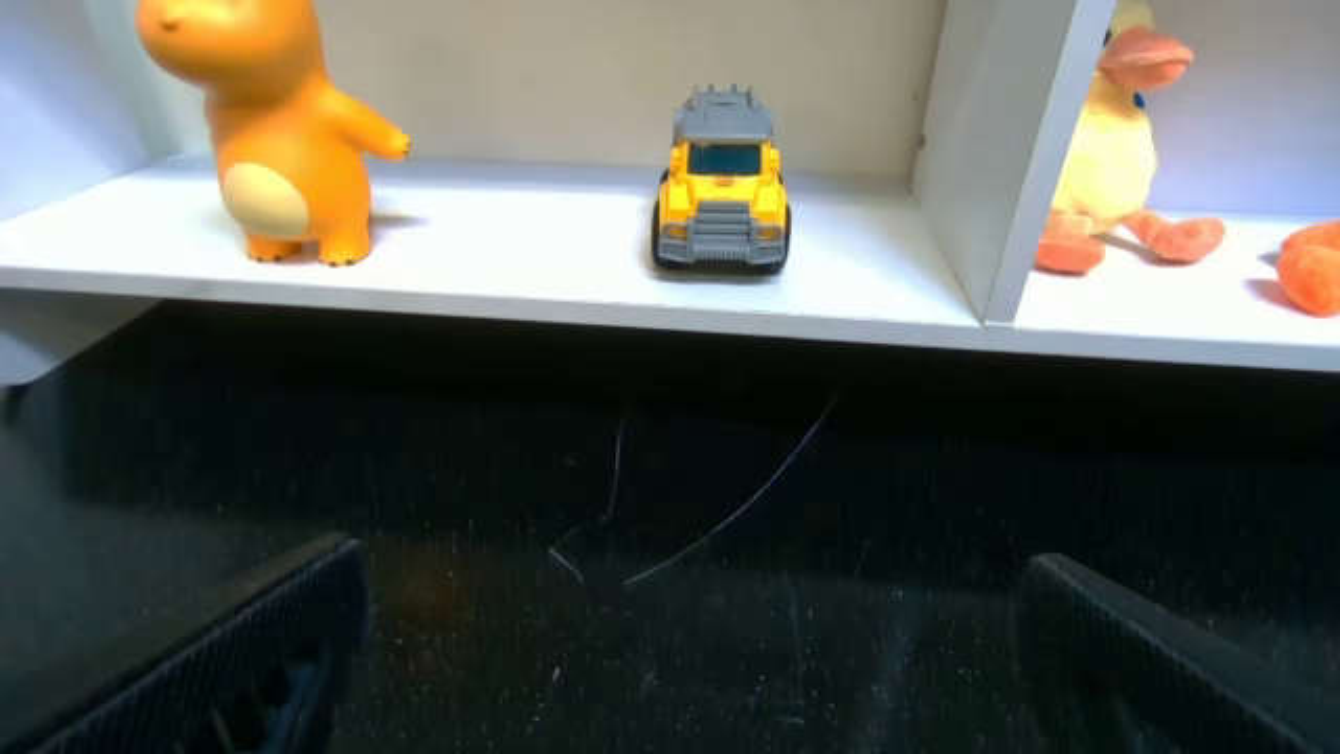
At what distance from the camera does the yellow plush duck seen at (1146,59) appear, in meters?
0.297 meters
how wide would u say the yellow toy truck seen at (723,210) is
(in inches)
2.1 inches
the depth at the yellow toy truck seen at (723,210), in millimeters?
290 millimeters
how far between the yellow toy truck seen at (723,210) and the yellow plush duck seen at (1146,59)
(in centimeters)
20.1 centimeters
